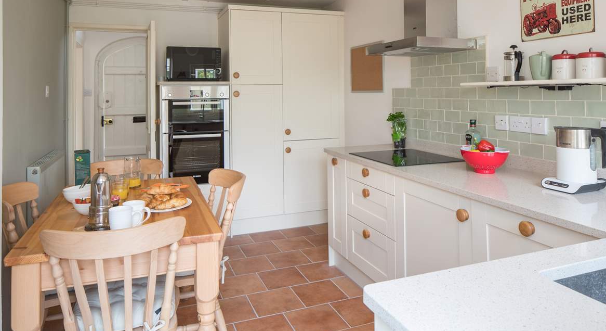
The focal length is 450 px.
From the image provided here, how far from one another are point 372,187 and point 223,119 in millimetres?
1868

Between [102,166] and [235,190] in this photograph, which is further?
[102,166]

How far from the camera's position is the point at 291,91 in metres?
4.40

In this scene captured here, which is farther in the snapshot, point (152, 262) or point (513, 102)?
point (513, 102)

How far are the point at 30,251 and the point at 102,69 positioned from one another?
562 cm

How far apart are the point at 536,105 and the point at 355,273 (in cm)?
159

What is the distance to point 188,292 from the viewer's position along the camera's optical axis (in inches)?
97.1

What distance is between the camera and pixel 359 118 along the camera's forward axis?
4.28m

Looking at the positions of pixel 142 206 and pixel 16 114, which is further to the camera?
pixel 16 114

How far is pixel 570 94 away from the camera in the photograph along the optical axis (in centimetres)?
215

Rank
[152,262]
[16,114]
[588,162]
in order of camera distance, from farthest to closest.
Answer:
[16,114]
[588,162]
[152,262]

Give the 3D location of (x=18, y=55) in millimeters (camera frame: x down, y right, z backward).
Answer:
(-667, -1726, -2724)

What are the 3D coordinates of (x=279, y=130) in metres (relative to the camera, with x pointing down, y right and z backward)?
(-0.34, -0.23, -4.39)

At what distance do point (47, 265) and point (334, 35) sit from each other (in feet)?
11.7

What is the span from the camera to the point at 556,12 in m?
2.19

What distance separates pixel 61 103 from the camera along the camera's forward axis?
162 inches

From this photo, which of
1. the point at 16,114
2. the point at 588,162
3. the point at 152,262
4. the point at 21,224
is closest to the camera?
the point at 152,262

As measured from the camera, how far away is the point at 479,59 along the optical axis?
8.91ft

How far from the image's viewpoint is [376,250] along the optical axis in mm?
2822

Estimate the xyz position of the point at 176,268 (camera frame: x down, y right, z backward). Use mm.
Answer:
(397, -488, -1737)

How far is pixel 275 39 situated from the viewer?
4.29 metres

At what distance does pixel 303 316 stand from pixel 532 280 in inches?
76.2

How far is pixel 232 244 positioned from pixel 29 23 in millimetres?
2312
